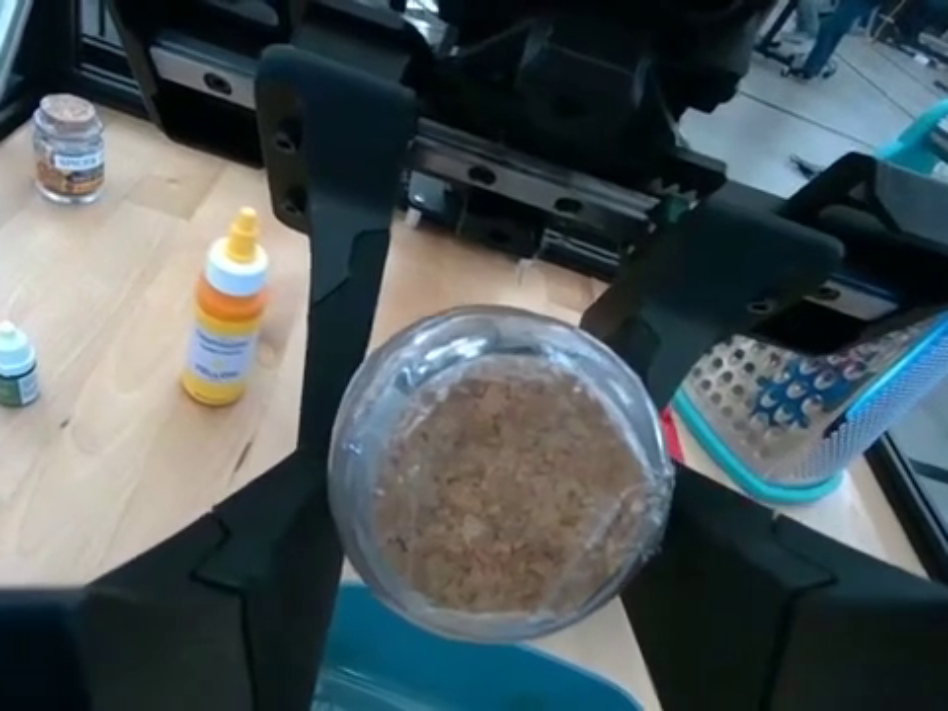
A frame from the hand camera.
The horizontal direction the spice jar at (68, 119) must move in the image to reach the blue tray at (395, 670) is right.
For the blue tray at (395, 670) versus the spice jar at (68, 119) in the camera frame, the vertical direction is down.
